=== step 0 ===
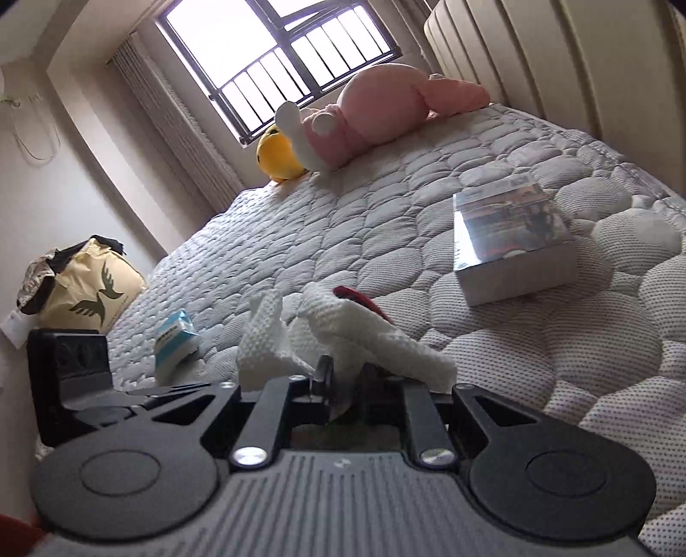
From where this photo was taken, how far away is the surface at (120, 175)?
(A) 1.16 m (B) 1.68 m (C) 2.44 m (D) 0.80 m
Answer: (B) 1.68 m
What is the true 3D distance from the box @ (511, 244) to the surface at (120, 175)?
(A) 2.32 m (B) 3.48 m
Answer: (A) 2.32 m
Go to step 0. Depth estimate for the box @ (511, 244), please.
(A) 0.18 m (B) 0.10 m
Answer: (A) 0.18 m
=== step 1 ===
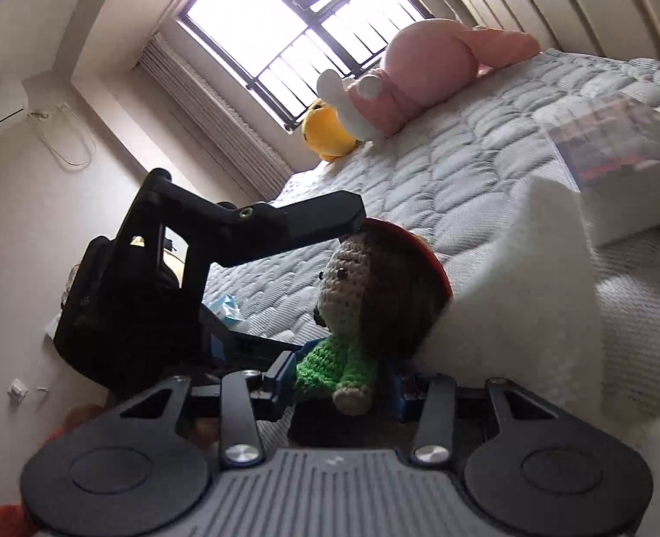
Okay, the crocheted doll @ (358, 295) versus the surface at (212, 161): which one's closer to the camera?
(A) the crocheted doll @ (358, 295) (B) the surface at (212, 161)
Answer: (A) the crocheted doll @ (358, 295)
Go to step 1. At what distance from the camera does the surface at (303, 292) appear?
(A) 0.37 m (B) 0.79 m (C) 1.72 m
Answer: (A) 0.37 m
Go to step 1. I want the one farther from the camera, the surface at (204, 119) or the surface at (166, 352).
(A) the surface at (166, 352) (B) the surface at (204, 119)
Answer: (B) the surface at (204, 119)
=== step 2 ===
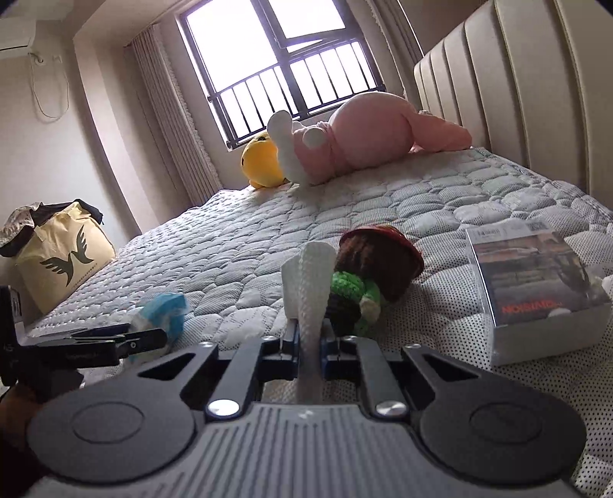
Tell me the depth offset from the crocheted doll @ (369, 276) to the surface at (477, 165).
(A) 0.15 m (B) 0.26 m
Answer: (B) 0.26 m
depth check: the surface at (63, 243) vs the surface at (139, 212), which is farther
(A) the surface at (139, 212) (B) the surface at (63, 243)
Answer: (A) the surface at (139, 212)
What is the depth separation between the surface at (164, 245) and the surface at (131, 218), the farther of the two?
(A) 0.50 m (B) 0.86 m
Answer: (B) 0.86 m
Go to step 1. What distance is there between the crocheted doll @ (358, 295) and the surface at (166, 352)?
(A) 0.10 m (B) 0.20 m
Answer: (A) 0.10 m
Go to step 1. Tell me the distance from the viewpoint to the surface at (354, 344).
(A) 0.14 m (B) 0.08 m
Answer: (A) 0.14 m
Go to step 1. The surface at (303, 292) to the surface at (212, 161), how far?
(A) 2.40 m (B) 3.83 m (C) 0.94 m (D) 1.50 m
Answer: (A) 2.40 m
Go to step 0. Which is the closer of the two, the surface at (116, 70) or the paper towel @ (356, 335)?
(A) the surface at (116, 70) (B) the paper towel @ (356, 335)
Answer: (B) the paper towel @ (356, 335)
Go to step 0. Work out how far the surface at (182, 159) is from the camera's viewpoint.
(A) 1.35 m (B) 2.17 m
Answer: (B) 2.17 m
